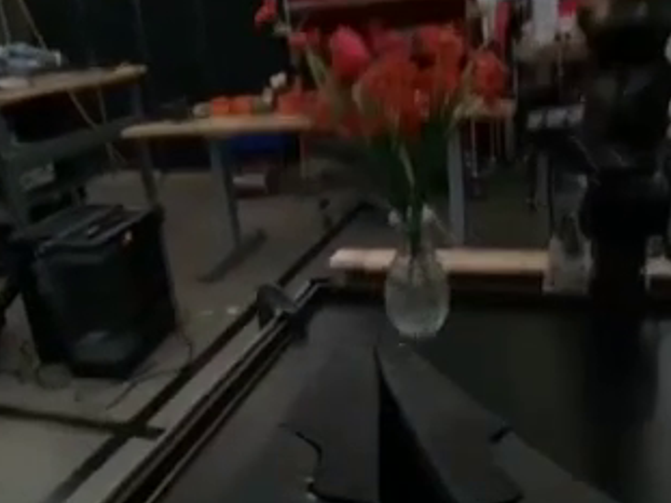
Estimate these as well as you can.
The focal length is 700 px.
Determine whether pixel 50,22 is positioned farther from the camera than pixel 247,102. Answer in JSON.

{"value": true}

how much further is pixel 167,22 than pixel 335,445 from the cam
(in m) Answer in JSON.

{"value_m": 4.38}

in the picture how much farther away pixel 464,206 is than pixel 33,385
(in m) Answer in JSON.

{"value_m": 0.89}

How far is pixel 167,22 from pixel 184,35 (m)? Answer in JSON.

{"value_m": 0.16}

